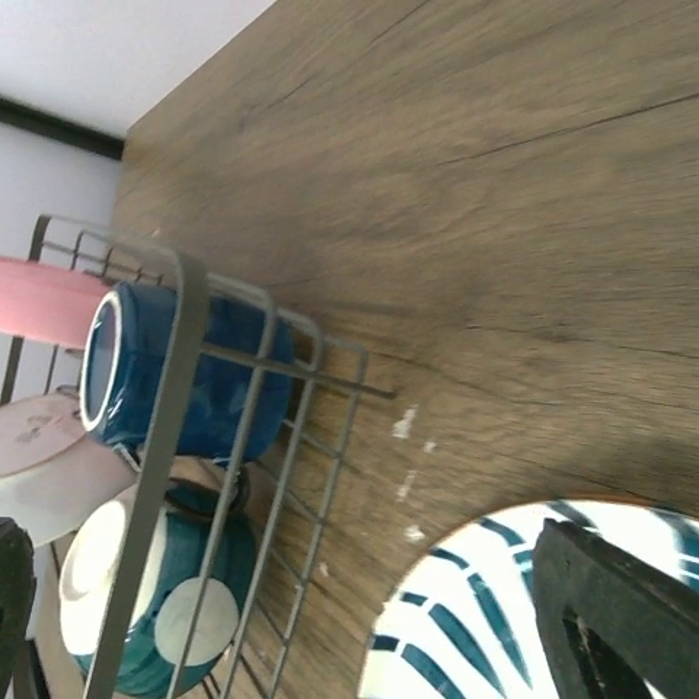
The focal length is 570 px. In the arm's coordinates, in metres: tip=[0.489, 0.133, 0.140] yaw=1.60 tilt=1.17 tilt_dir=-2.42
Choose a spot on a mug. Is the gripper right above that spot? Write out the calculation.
Mug: at (222, 399)
Spot straight below the gripper: (645, 557)
Offset right in the image ≈ -0.149 m
Offset up in the image ≈ 0.070 m
Image right, in the arm's axes = (cos(yaw), sin(yaw)) = (cos(1.60), sin(1.60)) = (-0.029, 1.000)
Image up, in the arm's axes = (-sin(yaw), cos(yaw)) = (-1.000, -0.029)
Move = offset right × image right + offset up × image up = -0.149 × (-0.029, 1.000) + 0.070 × (-1.000, -0.029) = (-0.066, -0.151) m
Target = tip + move = (0.489, 0.133) + (-0.066, -0.151) = (0.423, -0.018) m
Distance to move = √((-0.066)² + (-0.151)²) = 0.165 m
Lined up (within 0.02 m)? 0.165 ≥ 0.02, so no
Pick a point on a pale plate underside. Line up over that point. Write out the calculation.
Pale plate underside: at (2, 472)
Spot straight below the gripper: (645, 557)
Offset right in the image ≈ -0.322 m
Offset up in the image ≈ 0.049 m
Image right, in the arm's axes = (cos(yaw), sin(yaw)) = (cos(1.60), sin(1.60)) = (-0.029, 1.000)
Image up, in the arm's axes = (-sin(yaw), cos(yaw)) = (-1.000, -0.029)
Move = offset right × image right + offset up × image up = -0.322 × (-0.029, 1.000) + 0.049 × (-1.000, -0.029) = (-0.040, -0.323) m
Target = tip + move = (0.489, 0.133) + (-0.040, -0.323) = (0.449, -0.190) m
Distance to move = √((-0.040)² + (-0.323)²) = 0.325 m
Lined up already (within 0.02 m)? 0.325 ≥ 0.02, so no
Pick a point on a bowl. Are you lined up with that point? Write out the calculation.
Bowl: at (162, 583)
Spot straight below the gripper: (645, 557)
Offset right in the image ≈ -0.183 m
Offset up in the image ≈ -0.012 m
Image right, in the arm's axes = (cos(yaw), sin(yaw)) = (cos(1.60), sin(1.60)) = (-0.029, 1.000)
Image up, in the arm's axes = (-sin(yaw), cos(yaw)) = (-1.000, -0.029)
Move = offset right × image right + offset up × image up = -0.183 × (-0.029, 1.000) + (-0.012) × (-1.000, -0.029) = (0.017, -0.183) m
Target = tip + move = (0.489, 0.133) + (0.017, -0.183) = (0.506, -0.050) m
Distance to move = √(0.017² + (-0.183)²) = 0.184 m
Lined up (within 0.02 m)? 0.184 ≥ 0.02, so no
